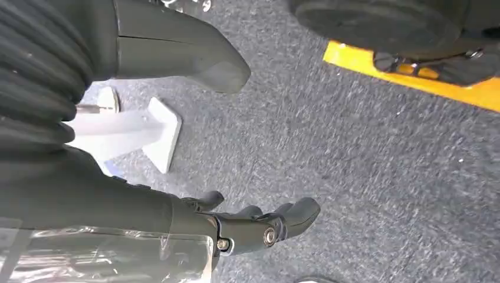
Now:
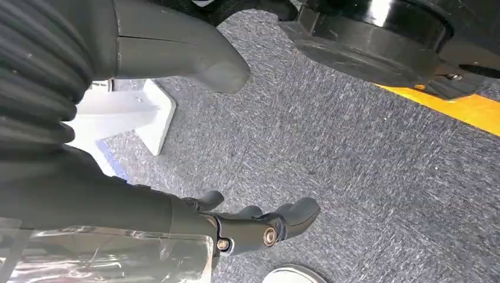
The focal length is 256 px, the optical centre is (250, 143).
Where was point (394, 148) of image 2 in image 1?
[411, 143]
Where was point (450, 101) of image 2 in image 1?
[467, 87]
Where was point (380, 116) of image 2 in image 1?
[393, 111]
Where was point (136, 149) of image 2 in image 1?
[145, 169]
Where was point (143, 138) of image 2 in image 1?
[151, 157]
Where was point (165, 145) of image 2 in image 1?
[173, 162]
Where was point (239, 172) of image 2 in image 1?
[249, 183]
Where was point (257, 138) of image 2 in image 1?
[266, 146]
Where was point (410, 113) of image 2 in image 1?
[424, 105]
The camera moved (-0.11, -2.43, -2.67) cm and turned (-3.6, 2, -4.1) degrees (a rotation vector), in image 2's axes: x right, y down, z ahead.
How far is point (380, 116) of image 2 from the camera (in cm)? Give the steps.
In image 1: (393, 111)
Lens distortion: small
Corrected for the turn = (393, 111) rotated by (3.6, -2, 4.1) degrees = (385, 105)
Parallax in y = 105 - 116 = -11 px
Pixels from centre = 105 - 143 = -38 px
Depth = (focal length · move down - pixels from centre · move ahead) / parallax = (256 · (-2.43) - (-38) · (-2.67)) / (-11) = (-622.08 - 101.46) / (-11) = -723.54 / (-11) = 65.8 cm
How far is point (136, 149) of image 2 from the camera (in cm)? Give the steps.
In image 1: (145, 169)
Lens distortion: small
Corrected for the turn = (145, 169) rotated by (3.6, -2, 4.1) degrees = (134, 145)
Parallax in y = 145 - 149 = -4 px, too small to triangulate
Estimated depth ≈ 149.2 cm
